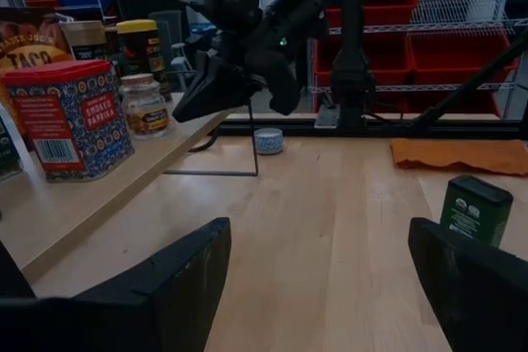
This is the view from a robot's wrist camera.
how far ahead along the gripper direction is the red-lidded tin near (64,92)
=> 129mm ahead.
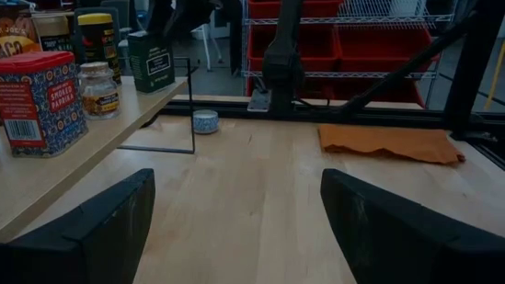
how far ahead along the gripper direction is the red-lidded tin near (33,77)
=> 140mm ahead.
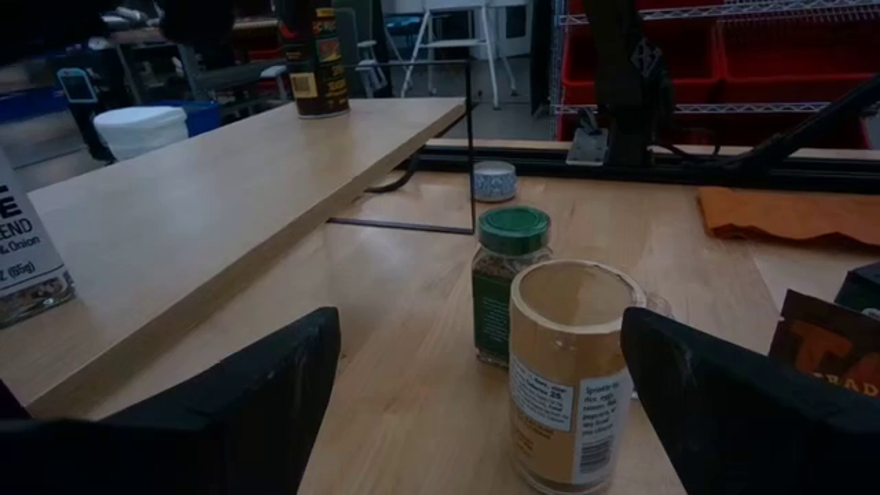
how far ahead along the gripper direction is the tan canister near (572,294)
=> 102mm ahead.
